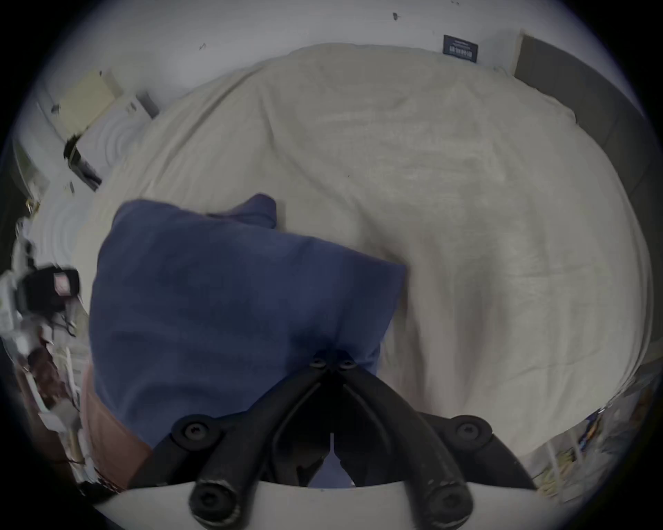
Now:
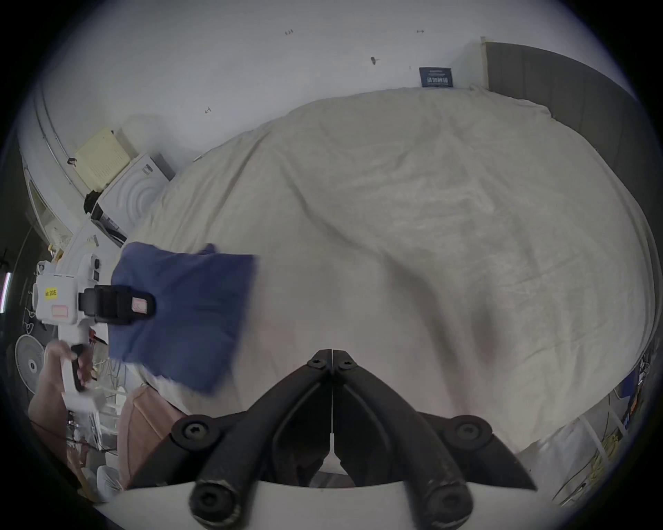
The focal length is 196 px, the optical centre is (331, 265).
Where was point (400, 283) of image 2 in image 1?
[369, 243]
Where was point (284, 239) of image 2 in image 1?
[239, 174]
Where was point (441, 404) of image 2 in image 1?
hidden
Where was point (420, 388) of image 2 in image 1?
hidden
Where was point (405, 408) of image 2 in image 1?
on the gripper
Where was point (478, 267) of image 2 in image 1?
[477, 243]
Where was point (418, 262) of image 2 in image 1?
[399, 219]
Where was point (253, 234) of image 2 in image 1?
[210, 168]
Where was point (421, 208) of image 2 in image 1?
[415, 155]
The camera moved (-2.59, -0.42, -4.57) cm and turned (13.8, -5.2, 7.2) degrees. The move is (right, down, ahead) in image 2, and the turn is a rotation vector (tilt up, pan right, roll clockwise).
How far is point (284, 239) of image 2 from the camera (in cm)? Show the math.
Same point in image 1: (239, 174)
Lens distortion: too large to triangulate
Estimated depth ≈ 24.3 cm
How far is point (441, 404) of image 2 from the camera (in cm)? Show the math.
Same point in image 1: hidden, so can't triangulate
Estimated depth ≈ 10.7 cm
